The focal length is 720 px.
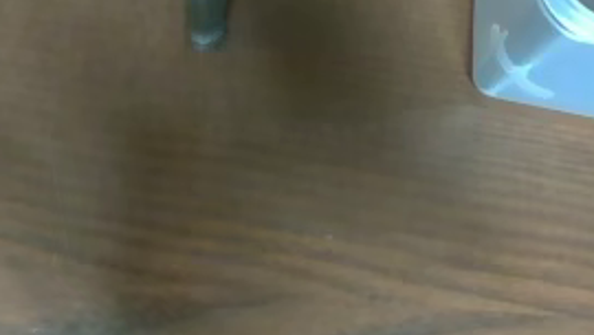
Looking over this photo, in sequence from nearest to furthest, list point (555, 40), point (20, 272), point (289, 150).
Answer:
point (555, 40), point (20, 272), point (289, 150)

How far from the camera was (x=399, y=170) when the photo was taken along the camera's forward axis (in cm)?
28.6

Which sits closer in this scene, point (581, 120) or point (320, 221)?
point (320, 221)

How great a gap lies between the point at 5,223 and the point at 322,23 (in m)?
0.144

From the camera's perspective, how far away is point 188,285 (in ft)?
0.879

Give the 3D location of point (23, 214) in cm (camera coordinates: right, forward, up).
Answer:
(-9.9, 26.7, -1.7)

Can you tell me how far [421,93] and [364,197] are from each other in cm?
5.1

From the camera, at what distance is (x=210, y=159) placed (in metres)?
0.279

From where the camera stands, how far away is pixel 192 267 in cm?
26.9

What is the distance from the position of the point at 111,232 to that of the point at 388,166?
109 millimetres

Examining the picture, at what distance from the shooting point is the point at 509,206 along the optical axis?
0.288 meters

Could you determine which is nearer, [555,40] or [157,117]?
[555,40]

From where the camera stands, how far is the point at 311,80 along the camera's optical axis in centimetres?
29.1

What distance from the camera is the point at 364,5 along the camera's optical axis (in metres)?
0.301

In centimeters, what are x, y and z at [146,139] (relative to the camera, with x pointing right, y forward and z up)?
(-5.7, 27.8, 1.1)

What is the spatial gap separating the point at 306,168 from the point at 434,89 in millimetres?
64

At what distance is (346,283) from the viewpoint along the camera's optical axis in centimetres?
27.4

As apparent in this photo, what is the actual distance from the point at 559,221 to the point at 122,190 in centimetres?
17.4

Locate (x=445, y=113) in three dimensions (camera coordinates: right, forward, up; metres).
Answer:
(0.062, 0.294, 0.023)

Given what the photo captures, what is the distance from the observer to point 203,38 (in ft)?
0.938

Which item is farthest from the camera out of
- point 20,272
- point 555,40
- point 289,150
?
point 289,150

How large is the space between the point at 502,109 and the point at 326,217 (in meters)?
0.089
